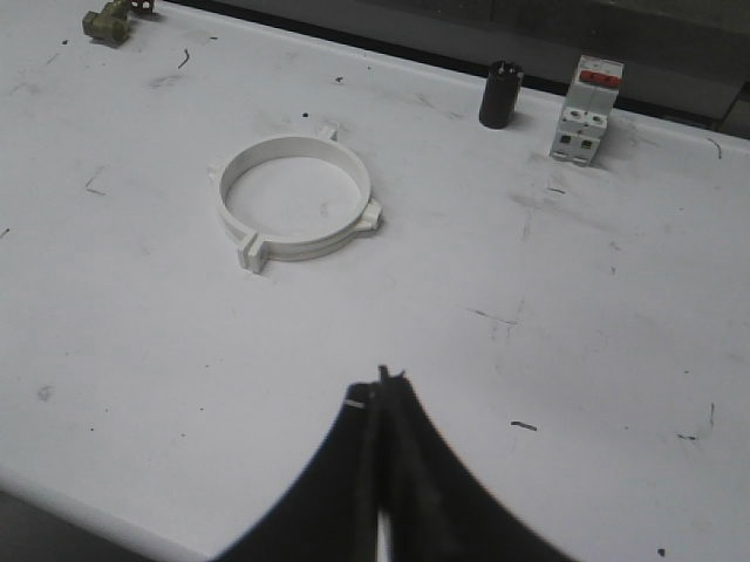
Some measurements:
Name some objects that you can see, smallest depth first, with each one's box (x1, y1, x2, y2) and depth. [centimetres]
1. white plastic ring: [216, 128, 382, 273]; 40.8 cm
2. white circuit breaker: [550, 56, 623, 166]; 46.4 cm
3. black cylinder: [479, 61, 523, 129]; 49.6 cm
4. olive green metal fitting: [82, 0, 131, 44]; 57.6 cm

